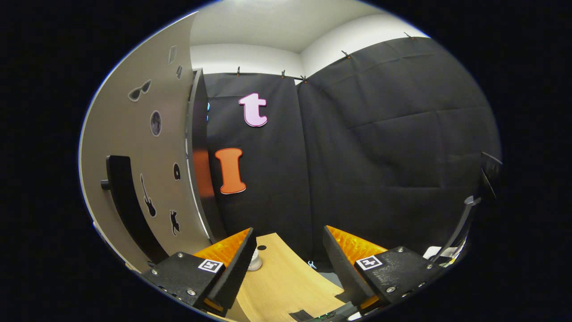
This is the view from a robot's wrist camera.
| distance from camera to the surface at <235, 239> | 4.3 in |
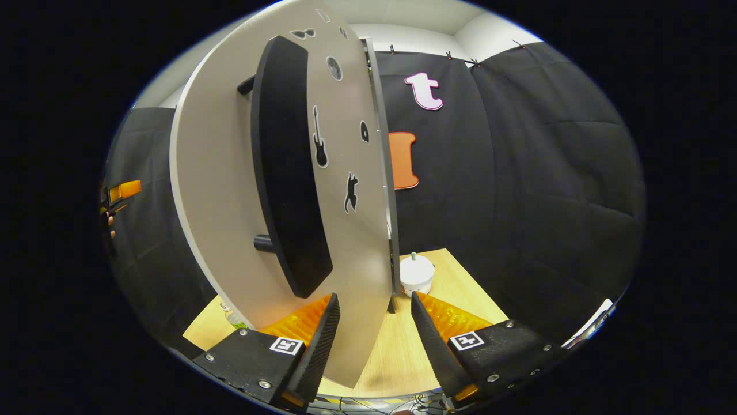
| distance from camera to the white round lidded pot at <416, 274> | 22.7 in |
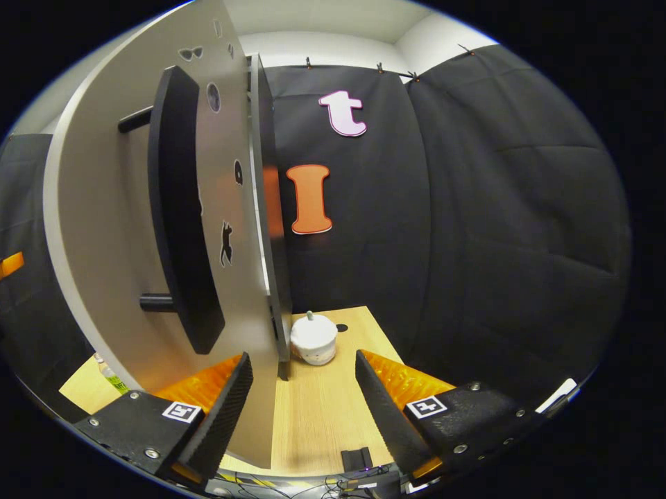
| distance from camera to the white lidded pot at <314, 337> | 20.7 in |
